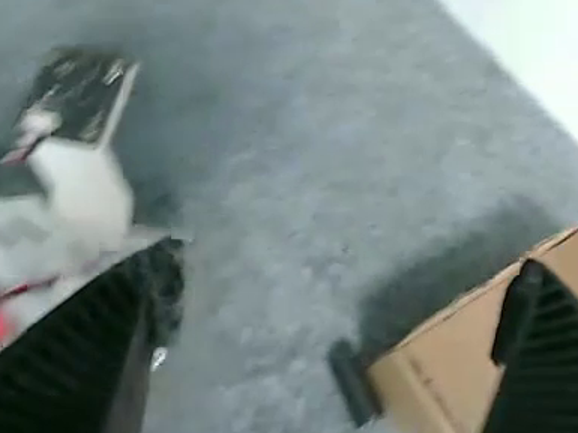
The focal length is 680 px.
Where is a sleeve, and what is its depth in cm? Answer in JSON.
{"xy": [353, 378], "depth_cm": 36.1}
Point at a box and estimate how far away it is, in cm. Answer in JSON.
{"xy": [461, 361], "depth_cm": 38.8}
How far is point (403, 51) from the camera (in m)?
0.506
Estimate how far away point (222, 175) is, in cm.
42.5
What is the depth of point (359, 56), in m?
0.497
